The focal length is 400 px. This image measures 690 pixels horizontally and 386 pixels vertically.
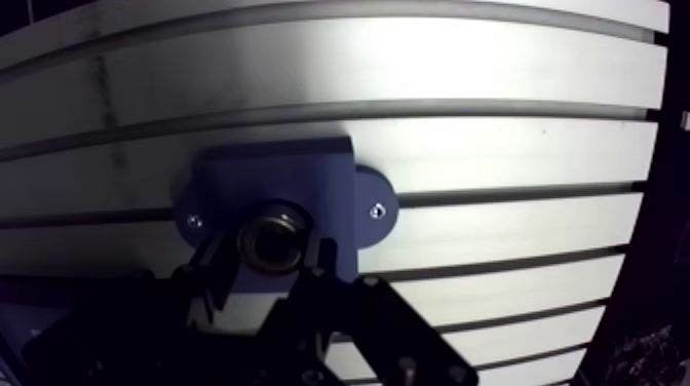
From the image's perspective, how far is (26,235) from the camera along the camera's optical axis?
0.21 m

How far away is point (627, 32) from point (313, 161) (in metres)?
0.20

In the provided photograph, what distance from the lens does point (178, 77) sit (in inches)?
6.87

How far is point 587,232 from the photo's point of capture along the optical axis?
0.733 ft

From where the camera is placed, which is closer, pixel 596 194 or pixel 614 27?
pixel 614 27

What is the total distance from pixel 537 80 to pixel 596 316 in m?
0.20

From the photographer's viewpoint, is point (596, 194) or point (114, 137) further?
point (596, 194)

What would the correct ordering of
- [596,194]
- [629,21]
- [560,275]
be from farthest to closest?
[560,275]
[596,194]
[629,21]

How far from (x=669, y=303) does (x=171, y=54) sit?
2.52m

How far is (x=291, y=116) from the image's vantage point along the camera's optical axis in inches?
7.52

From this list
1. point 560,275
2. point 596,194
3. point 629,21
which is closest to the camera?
point 629,21

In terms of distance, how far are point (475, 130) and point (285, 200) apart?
0.10 m

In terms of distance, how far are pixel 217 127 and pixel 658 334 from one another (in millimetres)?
2444

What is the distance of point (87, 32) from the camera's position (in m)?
0.16

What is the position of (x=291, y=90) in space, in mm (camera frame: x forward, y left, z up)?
(180, 24, 53)

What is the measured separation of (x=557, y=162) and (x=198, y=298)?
19.6 cm

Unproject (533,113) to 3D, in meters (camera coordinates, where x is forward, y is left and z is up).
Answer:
(0.193, -0.105, 0.049)

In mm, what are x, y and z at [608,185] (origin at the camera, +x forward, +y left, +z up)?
(216, -176, 12)

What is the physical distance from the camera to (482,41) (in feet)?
0.56

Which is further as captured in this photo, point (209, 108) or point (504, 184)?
point (504, 184)

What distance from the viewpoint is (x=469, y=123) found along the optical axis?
190mm

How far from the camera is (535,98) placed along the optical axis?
0.18 m

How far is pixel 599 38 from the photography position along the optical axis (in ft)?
0.55
